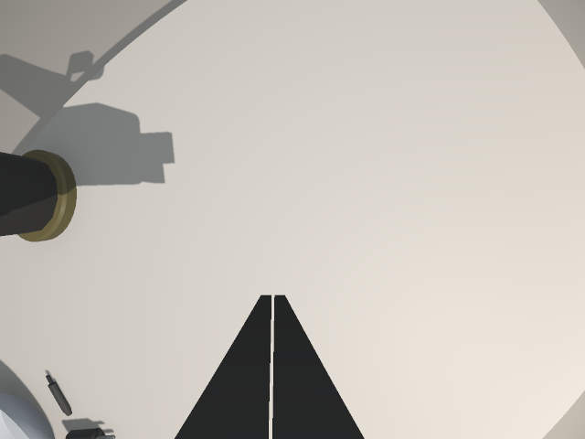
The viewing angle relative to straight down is 4 deg.
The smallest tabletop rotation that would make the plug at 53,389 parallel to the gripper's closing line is 67 deg.
